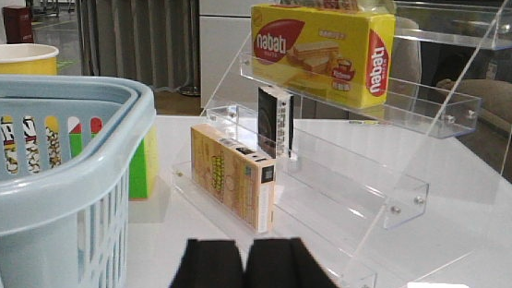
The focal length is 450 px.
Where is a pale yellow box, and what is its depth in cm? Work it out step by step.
Position in the image: (329, 54)
Edge pixels: (316, 95), (324, 9)
Apparent size = sqrt((324 - 316)^2 + (95 - 9)^2) = 86 px
Physical size: about 9.1 cm
Depth = focal length * physical size / apparent size = 450 * 9.1 / 86 = 47.6 cm
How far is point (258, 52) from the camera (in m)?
0.581
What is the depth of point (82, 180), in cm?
21.1
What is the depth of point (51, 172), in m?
0.207
